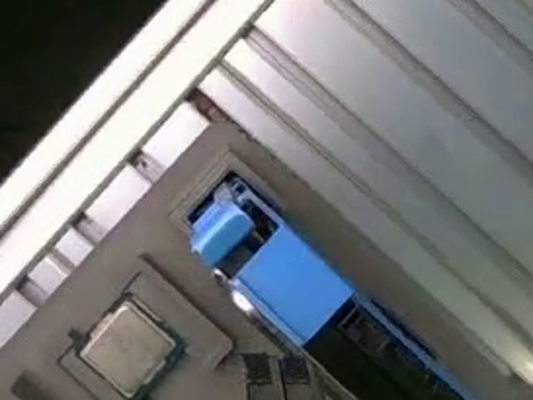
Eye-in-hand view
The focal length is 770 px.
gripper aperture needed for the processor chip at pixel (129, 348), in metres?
About 0.035 metres

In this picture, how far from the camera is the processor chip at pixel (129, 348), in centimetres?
About 34.3 centimetres

